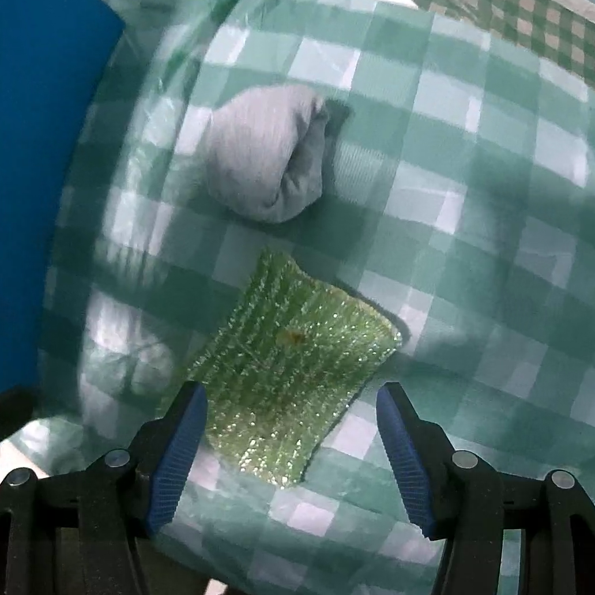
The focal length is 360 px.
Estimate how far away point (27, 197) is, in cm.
16.5
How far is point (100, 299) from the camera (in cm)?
19.2
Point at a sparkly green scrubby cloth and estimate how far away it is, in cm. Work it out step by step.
Position in the image: (296, 350)
Edges: (217, 332), (343, 411)
Apparent span = sqrt((343 - 217)**2 + (411 - 332)**2) = 149 px
True span ~ 7.3 cm
Depth = focal length * true span / apparent span = 360 * 7.3 / 149 = 17.6 cm
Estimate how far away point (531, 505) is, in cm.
6.0
